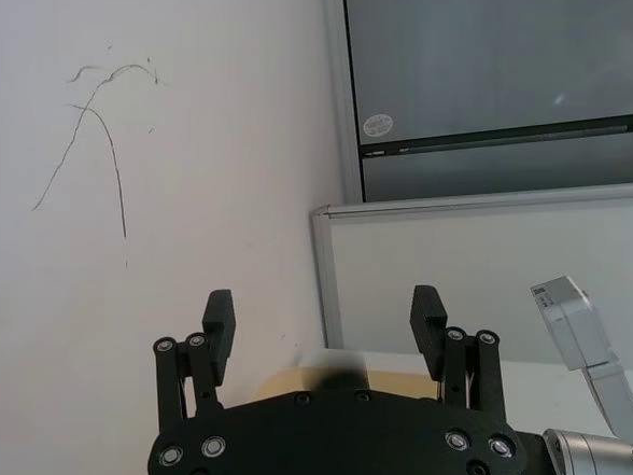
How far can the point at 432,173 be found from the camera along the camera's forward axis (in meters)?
1.133

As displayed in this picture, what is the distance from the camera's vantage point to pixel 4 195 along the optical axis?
0.847 feet

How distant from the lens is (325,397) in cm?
11.9

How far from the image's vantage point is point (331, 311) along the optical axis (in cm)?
91.3

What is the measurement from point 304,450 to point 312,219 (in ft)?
2.579

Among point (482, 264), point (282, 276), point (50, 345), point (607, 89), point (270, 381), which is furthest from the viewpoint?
point (607, 89)

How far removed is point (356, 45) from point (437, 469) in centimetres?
116.4

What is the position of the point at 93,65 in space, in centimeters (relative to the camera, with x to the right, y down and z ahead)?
(-16.9, -13.0, 31.9)

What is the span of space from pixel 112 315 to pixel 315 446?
0.998 feet

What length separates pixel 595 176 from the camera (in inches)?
40.59

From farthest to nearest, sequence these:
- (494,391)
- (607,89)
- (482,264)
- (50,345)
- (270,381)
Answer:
(607,89) → (482,264) → (270,381) → (50,345) → (494,391)

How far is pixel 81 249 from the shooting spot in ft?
1.052

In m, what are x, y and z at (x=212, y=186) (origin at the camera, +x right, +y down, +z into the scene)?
(-0.123, -0.060, 0.501)

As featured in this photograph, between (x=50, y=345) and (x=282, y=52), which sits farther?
(x=282, y=52)

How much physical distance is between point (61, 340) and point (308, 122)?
68.9 cm

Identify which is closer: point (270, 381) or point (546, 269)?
point (270, 381)

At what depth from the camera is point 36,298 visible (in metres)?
0.286

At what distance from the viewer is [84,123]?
0.312 metres

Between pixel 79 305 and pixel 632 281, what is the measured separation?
863 millimetres

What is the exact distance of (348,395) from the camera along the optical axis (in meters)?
0.119

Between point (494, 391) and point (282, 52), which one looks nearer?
point (494, 391)

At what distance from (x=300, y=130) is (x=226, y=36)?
32.0 centimetres

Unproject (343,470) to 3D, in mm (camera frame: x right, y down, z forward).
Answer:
(6, 55, 98)
